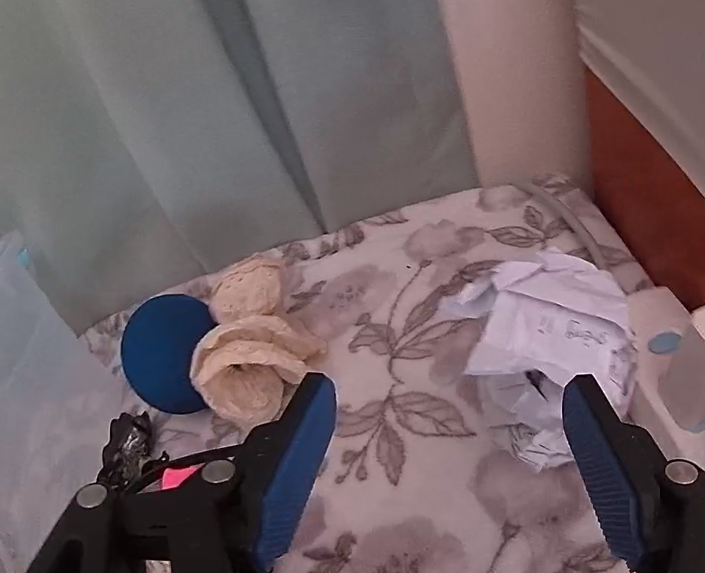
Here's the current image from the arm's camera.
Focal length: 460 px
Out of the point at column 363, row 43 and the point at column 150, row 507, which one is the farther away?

The point at column 363, row 43

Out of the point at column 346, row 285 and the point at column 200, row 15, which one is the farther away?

The point at column 346, row 285

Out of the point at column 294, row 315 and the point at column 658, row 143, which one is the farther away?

The point at column 294, row 315

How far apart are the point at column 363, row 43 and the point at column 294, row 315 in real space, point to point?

7.6 inches

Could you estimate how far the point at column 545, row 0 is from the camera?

9.9 inches

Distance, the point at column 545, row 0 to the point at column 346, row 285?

9.9 inches

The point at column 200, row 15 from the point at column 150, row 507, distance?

10.0 inches

